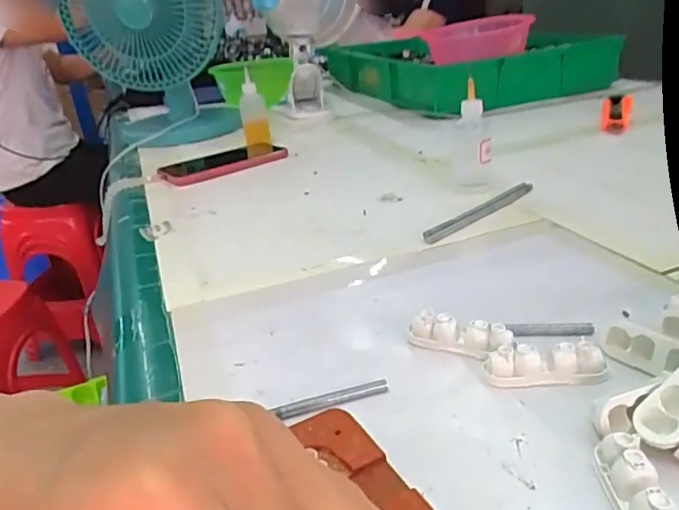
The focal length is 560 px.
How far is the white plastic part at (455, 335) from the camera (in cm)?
32.0
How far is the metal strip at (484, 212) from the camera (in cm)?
50.2
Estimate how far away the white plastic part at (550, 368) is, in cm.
28.9
